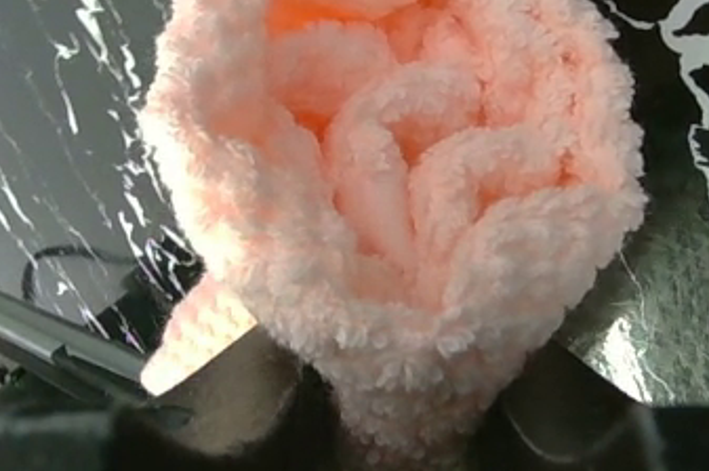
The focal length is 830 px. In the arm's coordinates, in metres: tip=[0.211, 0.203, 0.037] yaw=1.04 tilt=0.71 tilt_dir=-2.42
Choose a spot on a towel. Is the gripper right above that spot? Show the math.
Towel: pixel (388, 127)
Going straight down, the gripper lands at: (488, 184)
Gap right in the picture ~ 0.008 m (as if seen from straight overhead; perspective puts the point's pixel left of the landing spot)
Gap up in the picture ~ 0.040 m
Picture right, in the arm's axes = (cos(yaw), sin(yaw)) = (cos(1.04), sin(1.04)) = (0.506, 0.862)
Picture up, in the arm's axes = (-sin(yaw), cos(yaw)) = (-0.862, 0.506)
Move = gap right * picture right + gap up * picture up = 0.008 * (0.506, 0.862) + 0.040 * (-0.862, 0.506) = (-0.030, 0.027) m
Target = tip + move = (0.211, 0.203) + (-0.030, 0.027) = (0.181, 0.230) m
Length of the move = sqrt((-0.030)**2 + 0.027**2) = 0.040 m
Lined up (within 0.02 m)? 0.040 >= 0.02, so no
